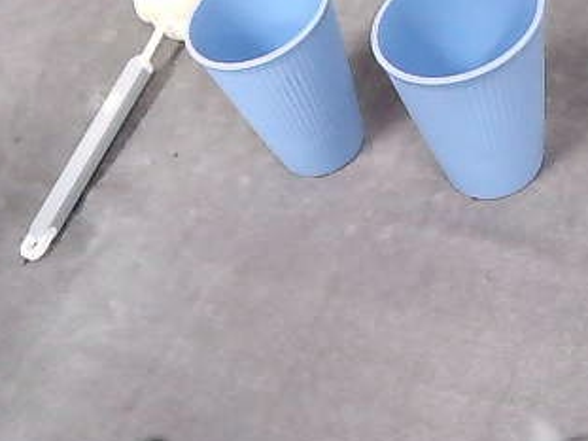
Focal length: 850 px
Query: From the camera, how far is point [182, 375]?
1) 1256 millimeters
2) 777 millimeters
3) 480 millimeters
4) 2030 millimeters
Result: 3)
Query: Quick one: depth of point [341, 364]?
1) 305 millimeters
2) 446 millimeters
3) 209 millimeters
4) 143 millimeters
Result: 2)
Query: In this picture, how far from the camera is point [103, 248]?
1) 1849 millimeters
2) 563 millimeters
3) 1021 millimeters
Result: 2)
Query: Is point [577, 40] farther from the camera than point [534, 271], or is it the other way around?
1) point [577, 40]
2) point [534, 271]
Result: 1)
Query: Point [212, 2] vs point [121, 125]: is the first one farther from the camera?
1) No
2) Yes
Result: 1)
